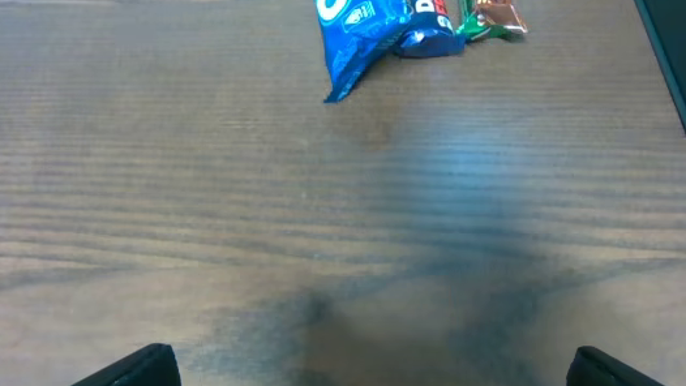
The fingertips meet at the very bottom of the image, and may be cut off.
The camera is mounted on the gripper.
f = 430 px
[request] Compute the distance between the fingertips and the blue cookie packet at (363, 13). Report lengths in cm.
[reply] 16.4 centimeters.
